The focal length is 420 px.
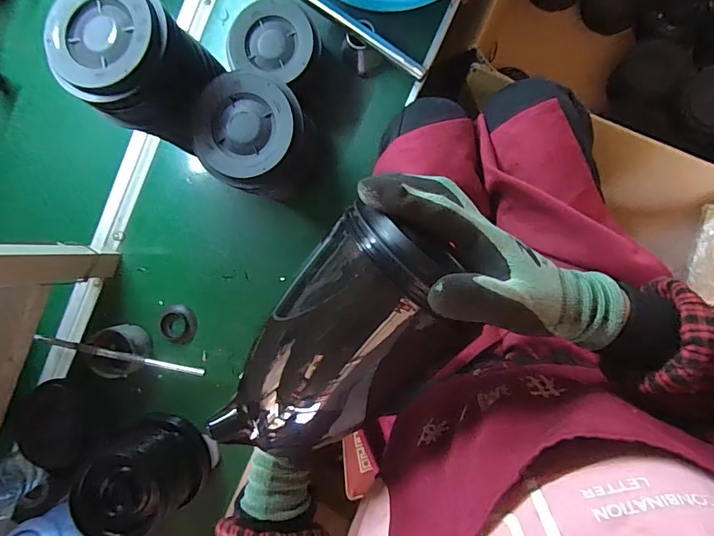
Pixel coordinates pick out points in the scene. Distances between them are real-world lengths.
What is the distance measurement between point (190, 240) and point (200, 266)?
42 millimetres

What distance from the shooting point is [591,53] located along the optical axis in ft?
3.087

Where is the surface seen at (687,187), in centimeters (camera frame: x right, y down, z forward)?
(49.7, -12.0, 63.2)

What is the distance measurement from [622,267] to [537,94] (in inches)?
9.22

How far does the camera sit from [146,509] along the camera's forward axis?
1.840 ft

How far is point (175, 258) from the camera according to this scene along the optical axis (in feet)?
2.104

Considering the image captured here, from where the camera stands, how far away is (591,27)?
908 mm

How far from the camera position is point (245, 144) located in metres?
0.447

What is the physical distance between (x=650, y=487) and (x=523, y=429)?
64 millimetres

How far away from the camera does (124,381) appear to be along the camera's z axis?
63.1 centimetres

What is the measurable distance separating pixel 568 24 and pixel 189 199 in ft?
2.860

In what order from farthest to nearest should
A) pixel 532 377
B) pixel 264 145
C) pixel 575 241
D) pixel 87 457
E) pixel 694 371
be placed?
1. pixel 87 457
2. pixel 575 241
3. pixel 264 145
4. pixel 532 377
5. pixel 694 371

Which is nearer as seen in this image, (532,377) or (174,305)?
(532,377)

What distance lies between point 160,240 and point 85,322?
17.9 centimetres

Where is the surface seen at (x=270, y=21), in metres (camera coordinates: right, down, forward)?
(-0.106, -0.304, 0.517)

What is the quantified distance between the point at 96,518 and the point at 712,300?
0.907m

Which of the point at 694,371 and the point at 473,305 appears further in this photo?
the point at 694,371

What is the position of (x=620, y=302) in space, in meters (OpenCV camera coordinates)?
(0.174, 0.023, 0.276)

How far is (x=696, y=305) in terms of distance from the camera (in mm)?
271

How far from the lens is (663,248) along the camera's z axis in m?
0.701

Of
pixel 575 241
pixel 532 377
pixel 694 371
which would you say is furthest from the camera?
pixel 575 241

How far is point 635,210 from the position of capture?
2.299ft

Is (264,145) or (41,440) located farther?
(41,440)
